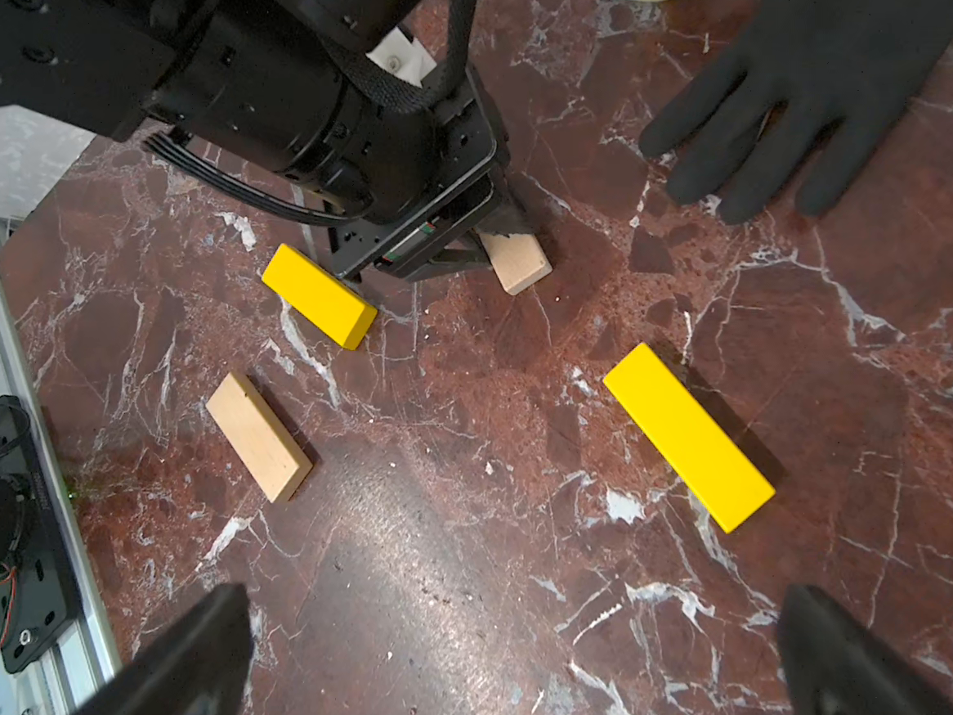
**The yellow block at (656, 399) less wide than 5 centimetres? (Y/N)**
Y

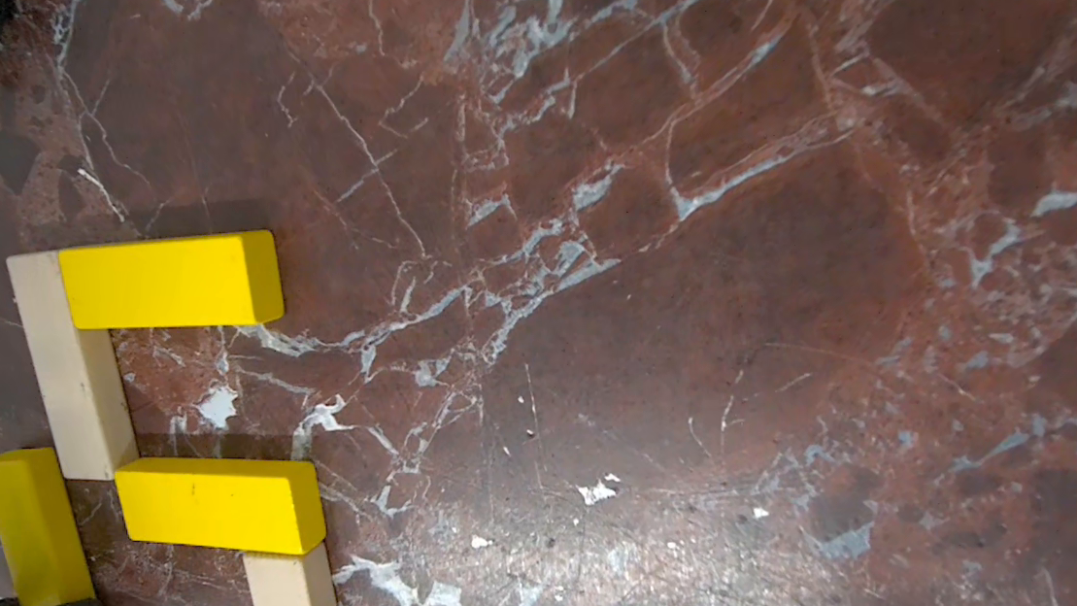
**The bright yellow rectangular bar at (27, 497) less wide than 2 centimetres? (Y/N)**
N

